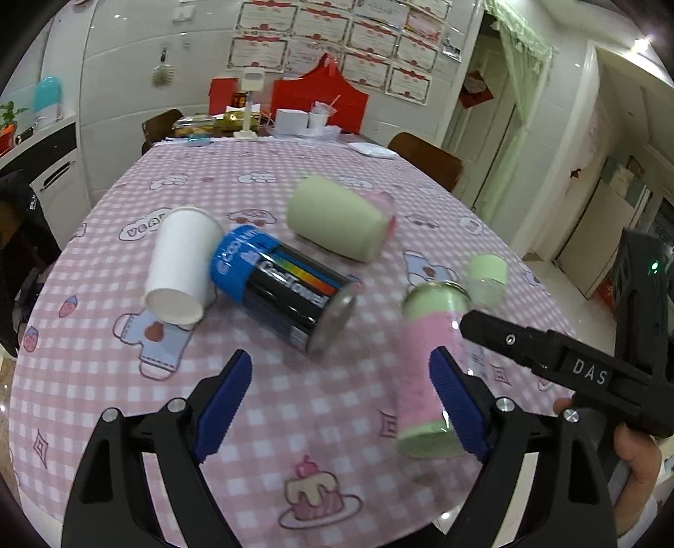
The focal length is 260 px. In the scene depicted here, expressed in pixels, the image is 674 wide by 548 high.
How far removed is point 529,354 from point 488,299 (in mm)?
223

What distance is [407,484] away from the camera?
5.39 inches

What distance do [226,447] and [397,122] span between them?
61.12 inches

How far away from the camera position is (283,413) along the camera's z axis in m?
0.16

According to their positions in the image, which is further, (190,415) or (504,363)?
(504,363)

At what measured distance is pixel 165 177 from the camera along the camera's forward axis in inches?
15.20

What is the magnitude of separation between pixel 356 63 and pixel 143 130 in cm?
101.8

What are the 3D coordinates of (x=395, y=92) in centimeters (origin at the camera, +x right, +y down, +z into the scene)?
(30.4, -101.9, 110.7)

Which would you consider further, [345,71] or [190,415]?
[345,71]

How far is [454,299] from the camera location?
0.19 meters

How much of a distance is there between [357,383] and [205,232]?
18.0 cm

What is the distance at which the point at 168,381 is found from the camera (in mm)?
154

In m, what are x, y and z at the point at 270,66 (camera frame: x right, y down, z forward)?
(-0.314, -0.983, 0.855)

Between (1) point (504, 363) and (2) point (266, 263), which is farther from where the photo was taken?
(1) point (504, 363)

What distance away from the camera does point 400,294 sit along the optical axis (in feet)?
0.94

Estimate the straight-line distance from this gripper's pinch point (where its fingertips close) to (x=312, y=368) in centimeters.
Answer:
7.7

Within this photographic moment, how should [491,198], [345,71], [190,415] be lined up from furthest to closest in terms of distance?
1. [491,198]
2. [345,71]
3. [190,415]

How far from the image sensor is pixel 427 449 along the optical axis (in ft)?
0.43

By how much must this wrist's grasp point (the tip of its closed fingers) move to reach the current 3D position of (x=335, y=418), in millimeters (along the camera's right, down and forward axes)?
(-2, 64, 39)

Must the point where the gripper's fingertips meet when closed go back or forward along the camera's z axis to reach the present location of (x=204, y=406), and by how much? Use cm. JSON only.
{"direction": "back", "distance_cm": 5.8}

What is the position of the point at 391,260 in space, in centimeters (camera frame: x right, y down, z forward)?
(6.8, -2.8, 33.3)

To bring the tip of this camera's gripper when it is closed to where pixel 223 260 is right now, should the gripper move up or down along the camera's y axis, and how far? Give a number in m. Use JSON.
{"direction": "up", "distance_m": 0.051}

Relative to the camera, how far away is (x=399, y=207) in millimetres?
474

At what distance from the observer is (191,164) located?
1.469 feet

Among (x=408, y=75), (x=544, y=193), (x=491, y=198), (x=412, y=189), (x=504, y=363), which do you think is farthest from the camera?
(x=491, y=198)

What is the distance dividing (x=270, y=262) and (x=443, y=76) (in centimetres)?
162.2

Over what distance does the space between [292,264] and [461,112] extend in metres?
2.47
